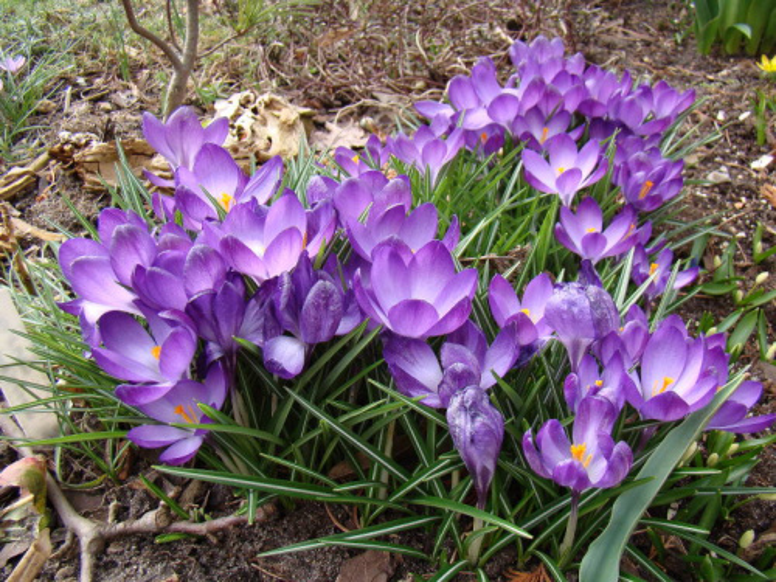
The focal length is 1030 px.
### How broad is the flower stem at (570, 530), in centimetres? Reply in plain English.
Measured across, the flower stem at (570, 530) comes to 0.4 cm.

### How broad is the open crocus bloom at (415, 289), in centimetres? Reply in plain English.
Measured across, the open crocus bloom at (415, 289) comes to 5.3 cm.

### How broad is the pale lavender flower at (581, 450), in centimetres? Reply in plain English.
Measured across, the pale lavender flower at (581, 450) comes to 4.2 cm.

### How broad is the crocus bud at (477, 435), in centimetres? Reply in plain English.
Measured across, the crocus bud at (477, 435) comes to 2.1 cm.

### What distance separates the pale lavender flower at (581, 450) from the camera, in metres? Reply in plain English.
The pale lavender flower at (581, 450) lies at roughly 0.434 m from the camera.

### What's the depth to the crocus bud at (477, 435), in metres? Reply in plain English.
The camera sees the crocus bud at (477, 435) at a depth of 0.423 m.

